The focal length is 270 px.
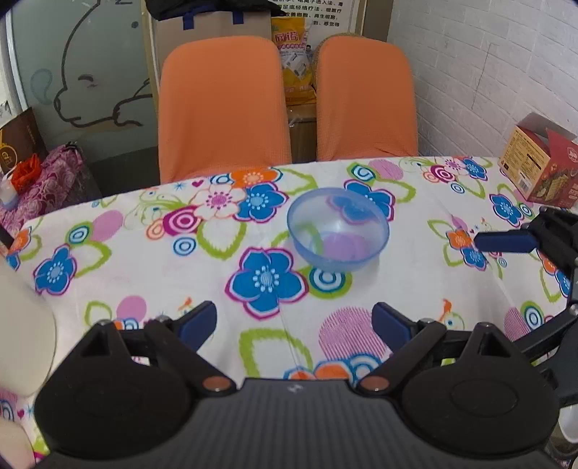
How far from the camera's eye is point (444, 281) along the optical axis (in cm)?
27.0

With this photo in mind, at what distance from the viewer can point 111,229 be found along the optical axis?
0.951ft

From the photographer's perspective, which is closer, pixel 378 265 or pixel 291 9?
pixel 378 265

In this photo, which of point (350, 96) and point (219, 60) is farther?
point (350, 96)

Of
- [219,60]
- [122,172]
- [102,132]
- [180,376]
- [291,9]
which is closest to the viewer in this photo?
[180,376]

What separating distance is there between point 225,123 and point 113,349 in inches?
28.69

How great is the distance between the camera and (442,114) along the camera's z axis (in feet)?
2.74

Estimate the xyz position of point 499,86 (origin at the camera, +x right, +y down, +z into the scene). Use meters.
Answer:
(0.616, -0.473, 0.547)

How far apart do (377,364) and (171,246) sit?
245 mm

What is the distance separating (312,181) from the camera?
1.197ft

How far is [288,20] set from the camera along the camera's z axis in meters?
0.84

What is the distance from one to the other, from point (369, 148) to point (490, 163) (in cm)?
45.4

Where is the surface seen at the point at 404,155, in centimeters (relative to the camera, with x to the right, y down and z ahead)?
(38.3, -30.7, 88.9)

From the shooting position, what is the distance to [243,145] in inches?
28.65

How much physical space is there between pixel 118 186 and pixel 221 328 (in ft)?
4.74

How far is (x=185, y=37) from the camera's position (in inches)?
26.82

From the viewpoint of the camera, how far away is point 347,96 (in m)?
0.74

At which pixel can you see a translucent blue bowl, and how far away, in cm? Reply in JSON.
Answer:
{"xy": [337, 229], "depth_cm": 31.1}

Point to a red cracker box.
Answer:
(542, 169)
